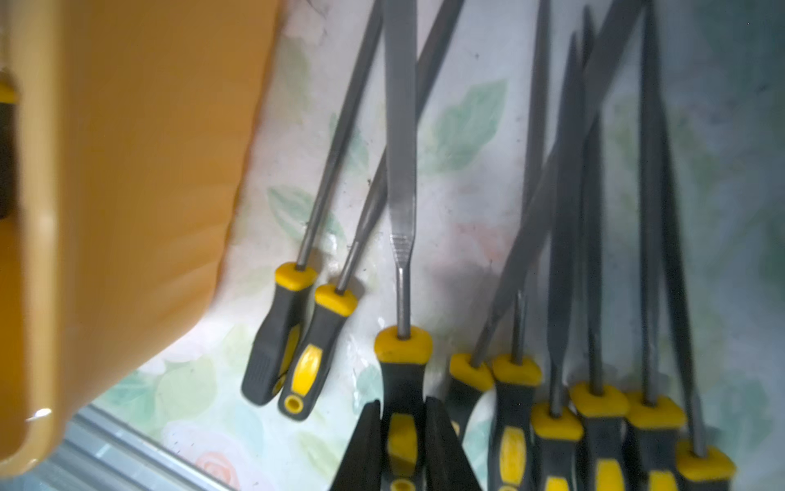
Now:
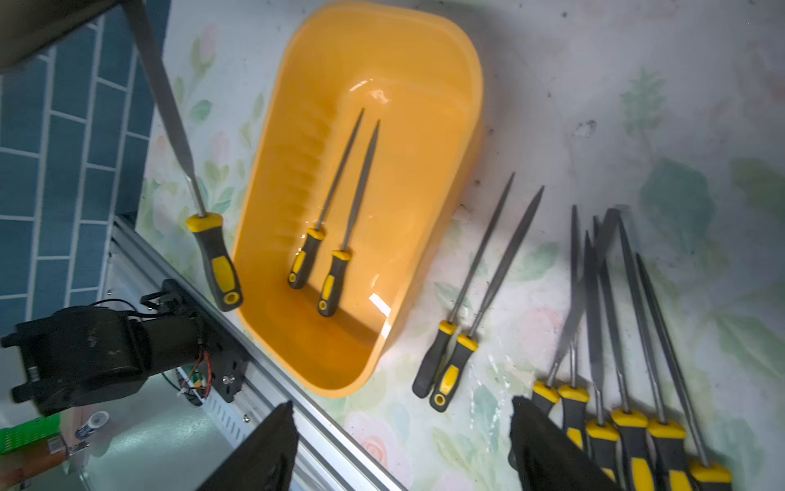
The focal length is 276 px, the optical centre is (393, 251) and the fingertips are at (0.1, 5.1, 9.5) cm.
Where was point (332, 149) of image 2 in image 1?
out of view
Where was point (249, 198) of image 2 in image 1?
out of view
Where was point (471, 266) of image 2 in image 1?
[334, 149]
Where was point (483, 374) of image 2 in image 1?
[369, 349]
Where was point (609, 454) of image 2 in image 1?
[563, 458]
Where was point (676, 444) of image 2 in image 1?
[666, 433]
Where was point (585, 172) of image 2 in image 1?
out of view
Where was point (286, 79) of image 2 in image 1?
out of view
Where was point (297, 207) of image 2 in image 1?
out of view
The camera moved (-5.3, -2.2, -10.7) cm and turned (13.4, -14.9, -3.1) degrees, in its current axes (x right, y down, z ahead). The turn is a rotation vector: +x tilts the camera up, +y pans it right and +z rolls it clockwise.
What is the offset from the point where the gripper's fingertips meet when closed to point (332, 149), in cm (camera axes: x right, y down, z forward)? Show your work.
In image 1: out of view, so can't triangulate
Estimated depth ≈ 26.5 cm
Right of the camera ≈ -5.9 cm
Down from the camera ≈ -9.1 cm
From the fingertips = (right, down, depth) - fingertips = (-5.9, -9.1, 26.5) - (0.1, 5.1, 9.5) = (-6.0, -14.2, 17.0) cm
Between the fingers? no
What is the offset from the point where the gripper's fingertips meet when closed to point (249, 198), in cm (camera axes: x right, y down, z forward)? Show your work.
In image 1: out of view, so can't triangulate
Estimated depth ≈ 23.1 cm
Right of the camera ≈ -12.1 cm
Down from the camera ≈ -4.1 cm
From the fingertips = (right, down, depth) - fingertips = (-12.1, -4.1, 23.1) - (0.1, 5.1, 9.5) = (-12.2, -9.2, 13.6) cm
Between the fingers? no
